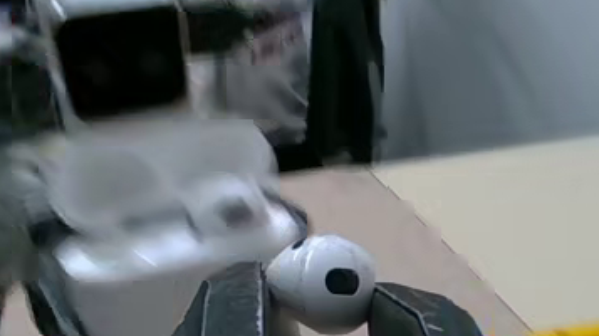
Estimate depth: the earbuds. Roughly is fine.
About 9 cm
